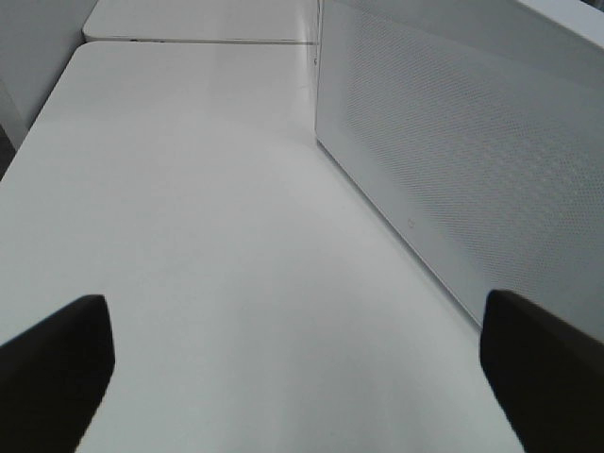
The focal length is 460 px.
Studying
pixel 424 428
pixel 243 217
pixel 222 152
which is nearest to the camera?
pixel 424 428

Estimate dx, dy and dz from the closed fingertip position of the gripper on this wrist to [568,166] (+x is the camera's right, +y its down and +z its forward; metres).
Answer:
(0.148, -0.053, 0.139)

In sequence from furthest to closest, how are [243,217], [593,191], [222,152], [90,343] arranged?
1. [222,152]
2. [243,217]
3. [593,191]
4. [90,343]

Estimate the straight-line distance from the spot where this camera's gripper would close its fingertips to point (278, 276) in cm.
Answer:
29.8

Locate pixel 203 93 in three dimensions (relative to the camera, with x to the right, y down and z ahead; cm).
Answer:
(-12.4, -14.3, 59.7)

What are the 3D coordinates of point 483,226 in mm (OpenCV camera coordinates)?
(132, 15, 337)

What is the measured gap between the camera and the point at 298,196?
1.571 feet

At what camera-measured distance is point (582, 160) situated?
0.251 metres

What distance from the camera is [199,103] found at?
0.584 meters

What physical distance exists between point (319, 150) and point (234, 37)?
0.271 meters

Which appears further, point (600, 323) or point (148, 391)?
point (148, 391)

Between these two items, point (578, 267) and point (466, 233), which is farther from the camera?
point (466, 233)

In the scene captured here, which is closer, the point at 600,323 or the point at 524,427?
the point at 524,427

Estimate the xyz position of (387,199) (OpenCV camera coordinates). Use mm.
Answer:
(84, -6, 446)

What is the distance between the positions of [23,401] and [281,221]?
0.376 m

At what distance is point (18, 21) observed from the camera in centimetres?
54.7

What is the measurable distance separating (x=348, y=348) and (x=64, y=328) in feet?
0.987

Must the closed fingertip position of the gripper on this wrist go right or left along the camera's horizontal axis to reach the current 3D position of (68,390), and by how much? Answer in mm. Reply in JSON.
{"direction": "left", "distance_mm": 49}

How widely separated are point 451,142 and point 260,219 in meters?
0.201

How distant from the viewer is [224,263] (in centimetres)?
42.6

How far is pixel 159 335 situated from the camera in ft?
1.243

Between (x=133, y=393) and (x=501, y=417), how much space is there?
26.8 centimetres

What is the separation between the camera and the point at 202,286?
1.345ft

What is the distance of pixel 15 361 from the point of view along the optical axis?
0.084 m

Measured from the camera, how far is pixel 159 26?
706 mm

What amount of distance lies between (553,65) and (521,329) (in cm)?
19.5

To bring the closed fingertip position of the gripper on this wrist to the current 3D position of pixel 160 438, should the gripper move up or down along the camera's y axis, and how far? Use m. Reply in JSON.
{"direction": "down", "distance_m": 0.130}
